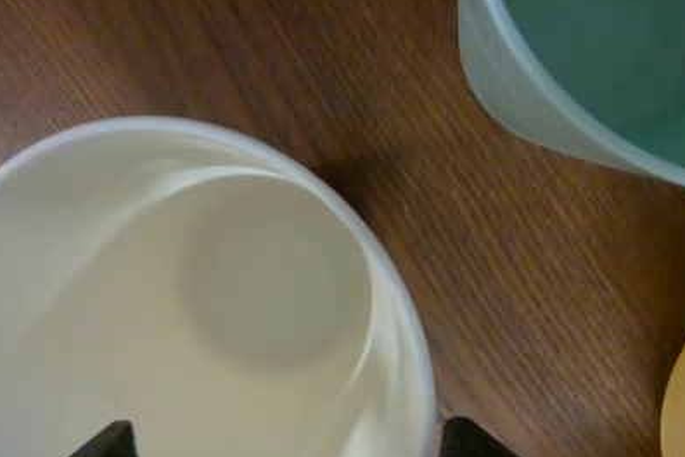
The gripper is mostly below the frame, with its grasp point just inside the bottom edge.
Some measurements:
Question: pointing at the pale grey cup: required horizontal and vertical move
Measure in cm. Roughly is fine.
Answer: right by 9 cm, up by 6 cm

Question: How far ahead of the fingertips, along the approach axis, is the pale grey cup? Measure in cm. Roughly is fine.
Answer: 8 cm

